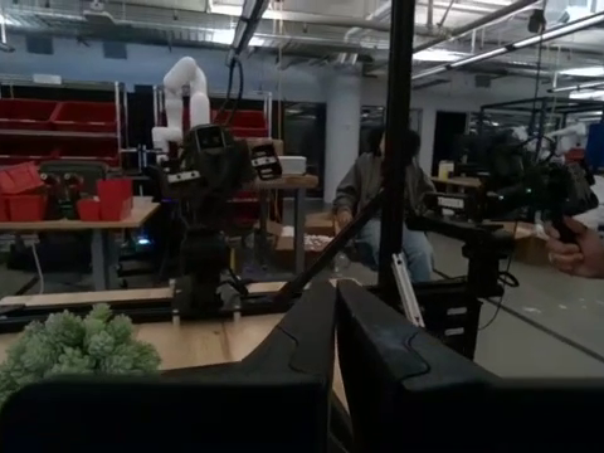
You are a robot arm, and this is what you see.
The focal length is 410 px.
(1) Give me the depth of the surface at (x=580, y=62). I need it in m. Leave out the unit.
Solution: 4.91
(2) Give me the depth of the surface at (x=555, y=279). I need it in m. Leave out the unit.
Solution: 3.94
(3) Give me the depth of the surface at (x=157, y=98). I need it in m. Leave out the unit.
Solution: 4.29
